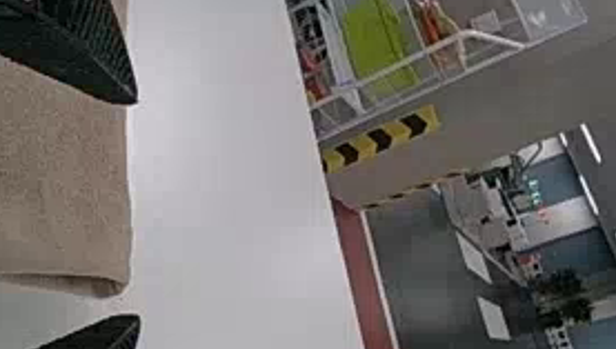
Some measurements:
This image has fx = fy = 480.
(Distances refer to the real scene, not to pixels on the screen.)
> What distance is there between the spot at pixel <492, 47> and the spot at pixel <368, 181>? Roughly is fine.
Roughly 1.1 metres.
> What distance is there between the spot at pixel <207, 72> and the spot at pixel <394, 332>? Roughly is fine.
Roughly 2.9 metres.
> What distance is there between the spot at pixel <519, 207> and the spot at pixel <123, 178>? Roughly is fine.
Roughly 11.7 metres.
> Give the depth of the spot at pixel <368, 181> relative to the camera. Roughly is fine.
Roughly 2.9 metres.
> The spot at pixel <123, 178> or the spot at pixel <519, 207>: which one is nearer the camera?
The spot at pixel <123, 178>.
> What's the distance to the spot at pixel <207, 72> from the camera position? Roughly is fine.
Roughly 0.5 metres.
